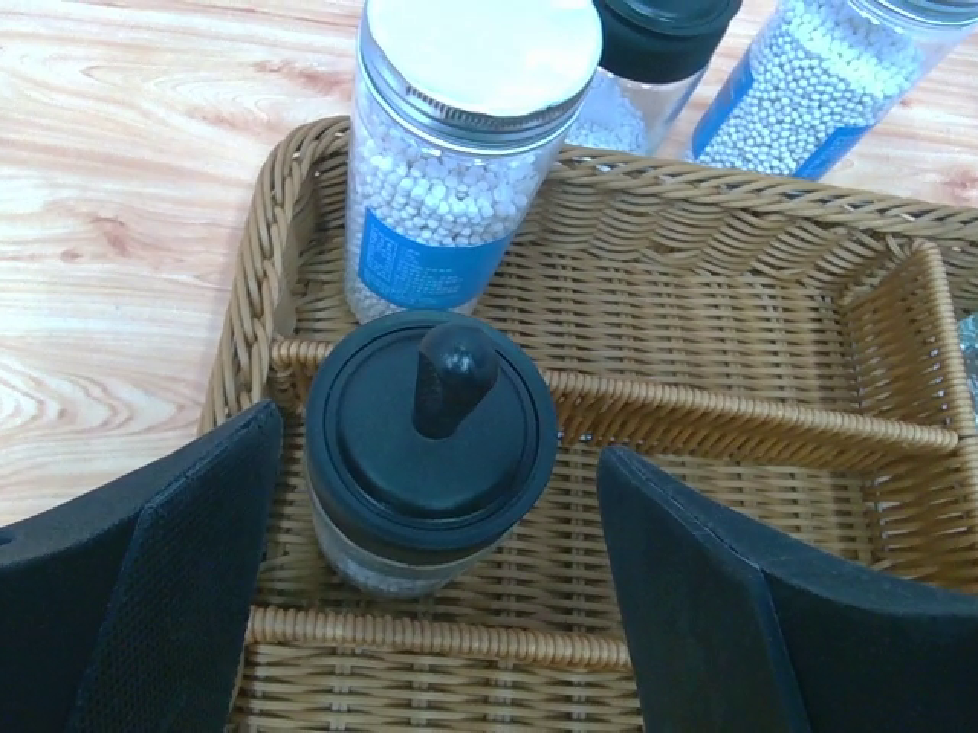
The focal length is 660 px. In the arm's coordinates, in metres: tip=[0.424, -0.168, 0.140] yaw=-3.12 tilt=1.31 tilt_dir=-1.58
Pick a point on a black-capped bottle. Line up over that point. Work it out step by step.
Black-capped bottle: pixel (430, 443)
Going straight down, the gripper lands at: (436, 455)
Offset right in the image ≈ -0.002 m
Offset up in the image ≈ 0.004 m
Image right, in the arm's axes = (cos(yaw), sin(yaw)) = (cos(-3.12), sin(-3.12)) = (-1.000, -0.022)
Image up, in the arm's axes = (-sin(yaw), cos(yaw)) = (0.022, -1.000)
Move = offset right × image right + offset up × image up = -0.002 × (-1.000, -0.022) + 0.004 × (0.022, -1.000) = (0.002, -0.004) m
New position = tip + move = (0.424, -0.168) + (0.002, -0.004) = (0.426, -0.172) m
Distance to move = √(0.002² + (-0.004)²) = 0.004 m
Lined up before moving (within 0.02 m)? 0.004 < 0.02, so yes
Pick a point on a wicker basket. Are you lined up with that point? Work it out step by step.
Wicker basket: pixel (728, 306)
Going straight down, the gripper lands at: (436, 455)
Offset right in the image ≈ 0.149 m
Offset up in the image ≈ 0.117 m
Image right, in the arm's axes = (cos(yaw), sin(yaw)) = (cos(-3.12), sin(-3.12)) = (-1.000, -0.022)
Image up, in the arm's axes = (-sin(yaw), cos(yaw)) = (0.022, -1.000)
Move = offset right × image right + offset up × image up = 0.149 × (-1.000, -0.022) + 0.117 × (0.022, -1.000) = (-0.146, -0.120) m
New position = tip + move = (0.424, -0.168) + (-0.146, -0.120) = (0.278, -0.288) m
Distance to move = √((-0.146)² + (-0.120)²) = 0.189 m
Lined up (within 0.02 m)? 0.189 ≥ 0.02, so no
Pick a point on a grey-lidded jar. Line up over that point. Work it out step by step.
Grey-lidded jar: pixel (468, 138)
Going straight down, the gripper lands at: (436, 455)
Offset right in the image ≈ 0.002 m
Offset up in the image ≈ 0.067 m
Image right, in the arm's axes = (cos(yaw), sin(yaw)) = (cos(-3.12), sin(-3.12)) = (-1.000, -0.022)
Image up, in the arm's axes = (-sin(yaw), cos(yaw)) = (0.022, -1.000)
Move = offset right × image right + offset up × image up = 0.002 × (-1.000, -0.022) + 0.067 × (0.022, -1.000) = (-0.001, -0.067) m
New position = tip + move = (0.424, -0.168) + (-0.001, -0.067) = (0.423, -0.235) m
Distance to move = √((-0.001)² + (-0.067)²) = 0.067 m
Lined up before moving (within 0.02 m)? 0.067 ≥ 0.02, so no
